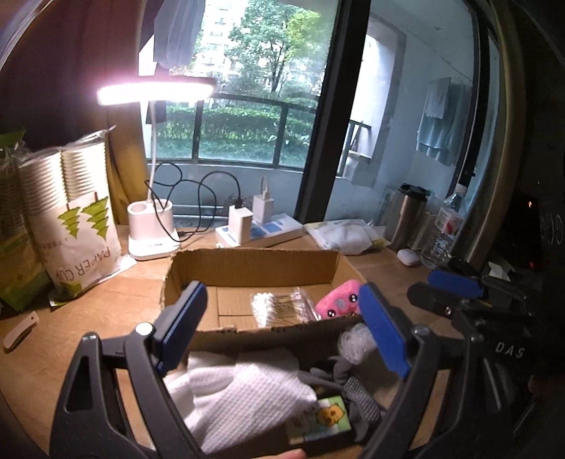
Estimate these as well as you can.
1. So is pixel (445, 107) further from the camera than 50 cm, would you say?
yep
2. So is pixel (410, 127) further from the camera than 320 cm, would you say?
nope
3. So is pixel (210, 105) further from the camera than 66 cm, would you say?
nope
4. So is pixel (281, 55) further from the camera than 32 cm, would you say?
yep
5. So is pixel (301, 213) further from the camera than 30 cm, would you say?
yep
6. So is pixel (305, 377) further from the camera than 30 cm, would you say?
nope
7. Distance from camera to pixel (141, 154): does it exceed 54 cm?
nope
